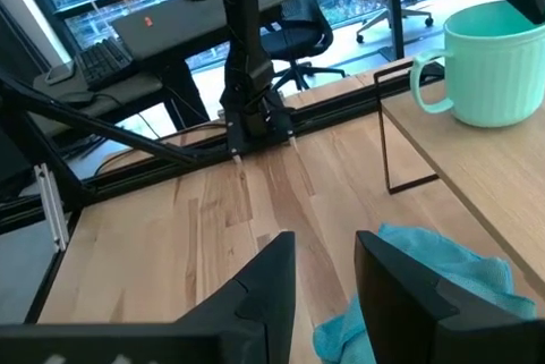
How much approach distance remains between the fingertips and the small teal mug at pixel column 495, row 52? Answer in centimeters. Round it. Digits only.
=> 22
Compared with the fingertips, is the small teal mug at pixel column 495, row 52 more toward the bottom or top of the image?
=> top
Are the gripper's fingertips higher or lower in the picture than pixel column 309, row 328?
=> higher
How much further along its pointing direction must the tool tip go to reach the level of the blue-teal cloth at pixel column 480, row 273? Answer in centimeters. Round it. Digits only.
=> 22
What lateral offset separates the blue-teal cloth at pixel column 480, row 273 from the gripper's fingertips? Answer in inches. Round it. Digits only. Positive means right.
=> 7
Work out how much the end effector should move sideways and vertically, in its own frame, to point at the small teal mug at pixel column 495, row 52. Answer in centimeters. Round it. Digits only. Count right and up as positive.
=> [15, 5]
